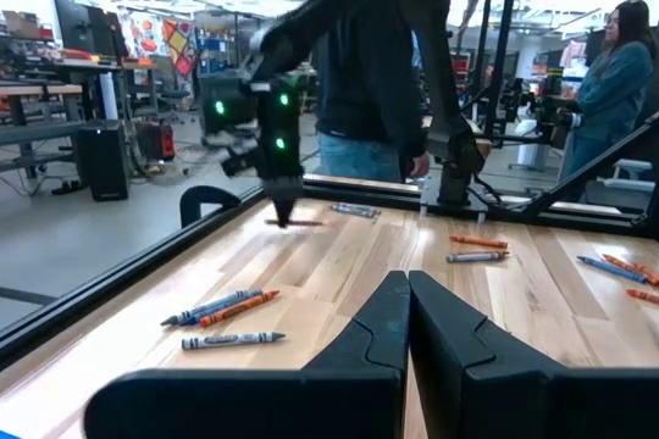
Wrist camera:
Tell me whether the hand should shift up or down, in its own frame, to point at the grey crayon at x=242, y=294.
down
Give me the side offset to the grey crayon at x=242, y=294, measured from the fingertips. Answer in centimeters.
left: 15.8 cm
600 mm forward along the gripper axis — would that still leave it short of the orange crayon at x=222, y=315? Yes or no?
no
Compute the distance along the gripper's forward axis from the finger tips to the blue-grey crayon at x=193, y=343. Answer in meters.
0.203 m
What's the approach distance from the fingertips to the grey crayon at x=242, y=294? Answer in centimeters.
29.0 cm
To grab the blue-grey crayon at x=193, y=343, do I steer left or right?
left
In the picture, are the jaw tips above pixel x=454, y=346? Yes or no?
yes
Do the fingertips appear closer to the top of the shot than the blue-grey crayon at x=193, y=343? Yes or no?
yes
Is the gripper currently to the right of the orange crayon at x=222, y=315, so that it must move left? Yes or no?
yes
